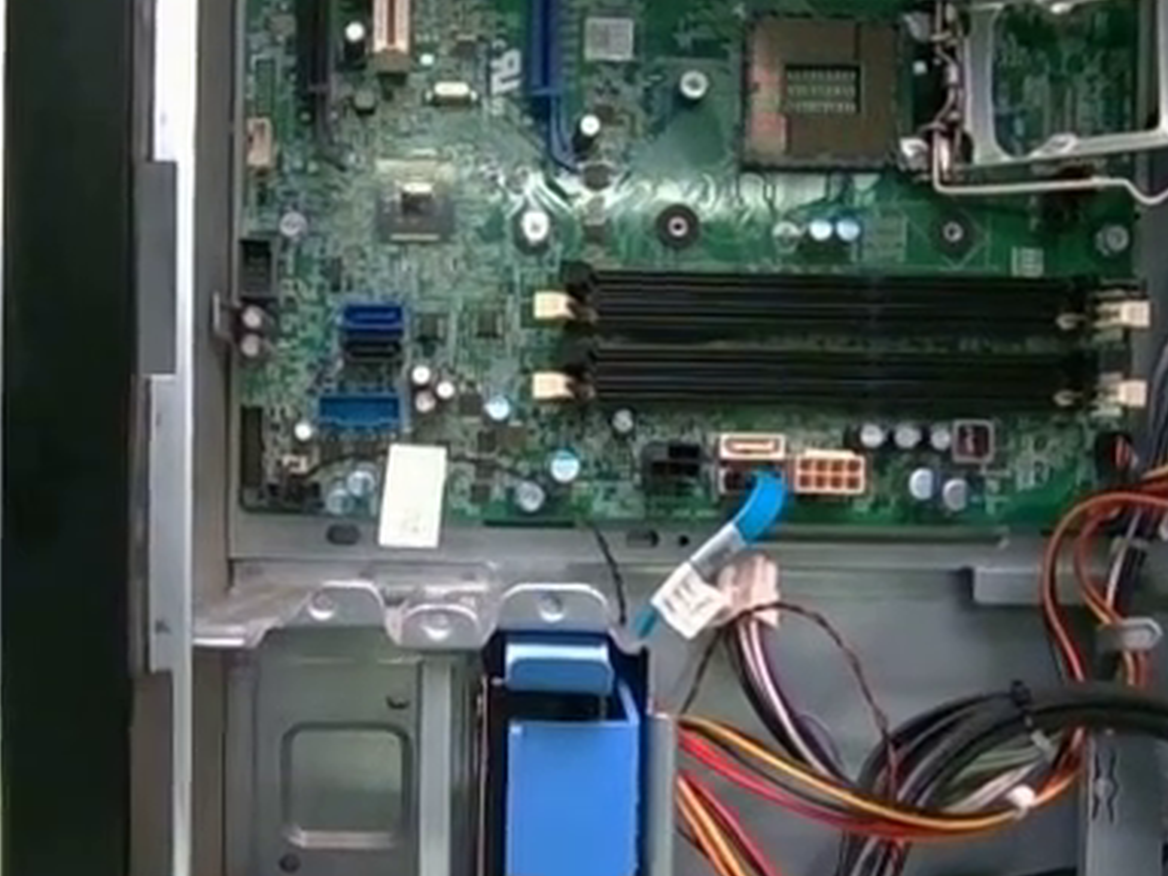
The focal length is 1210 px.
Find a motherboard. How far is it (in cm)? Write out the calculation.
Location: (606, 226)
Opposite edges: (241, 158), (1071, 171)
Apparent span = √((1071 − 241)² + (171 − 158)²) = 830 px
Physical span ≈ 22.2 cm
Depth = focal length × physical span / apparent span = 1210 × 22.2 / 830 = 32.4 cm
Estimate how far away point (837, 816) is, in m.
0.28
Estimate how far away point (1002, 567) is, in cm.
33.5
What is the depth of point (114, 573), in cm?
17.6
